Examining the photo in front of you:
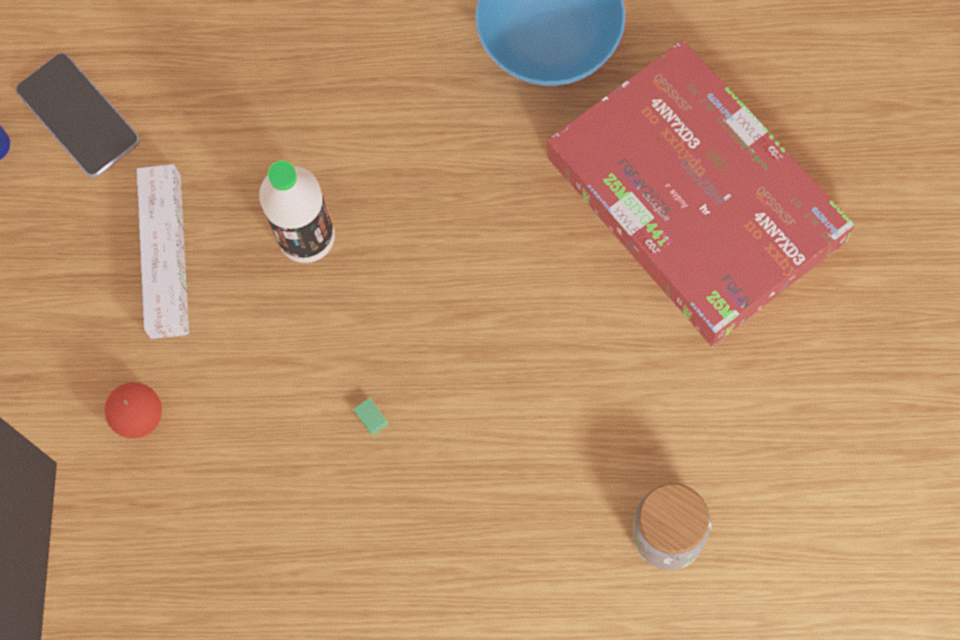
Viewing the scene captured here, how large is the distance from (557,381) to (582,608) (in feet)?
0.842

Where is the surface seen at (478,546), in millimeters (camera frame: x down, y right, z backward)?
(249, -2, -1871)

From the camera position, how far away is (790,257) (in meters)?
1.901

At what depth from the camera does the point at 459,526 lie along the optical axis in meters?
1.879

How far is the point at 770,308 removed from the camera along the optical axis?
194.0 centimetres

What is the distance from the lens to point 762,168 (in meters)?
1.934

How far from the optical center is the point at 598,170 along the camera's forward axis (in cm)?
194.2

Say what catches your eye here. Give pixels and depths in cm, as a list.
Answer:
- box (698, 191): 192.9 cm
- block (370, 416): 190.5 cm

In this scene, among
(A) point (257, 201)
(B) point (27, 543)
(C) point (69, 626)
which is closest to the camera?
(B) point (27, 543)

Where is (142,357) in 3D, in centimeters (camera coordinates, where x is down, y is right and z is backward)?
(4.3, -38.7, -195.4)

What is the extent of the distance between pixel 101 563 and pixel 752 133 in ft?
2.880

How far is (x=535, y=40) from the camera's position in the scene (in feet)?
6.729

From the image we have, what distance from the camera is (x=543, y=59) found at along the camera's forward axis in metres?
2.043

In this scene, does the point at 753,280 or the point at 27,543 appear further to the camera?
the point at 753,280

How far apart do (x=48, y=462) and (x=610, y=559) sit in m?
0.607

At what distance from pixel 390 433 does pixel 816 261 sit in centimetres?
52.0

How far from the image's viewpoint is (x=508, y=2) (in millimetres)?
2049

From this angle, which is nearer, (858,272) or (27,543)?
(27,543)
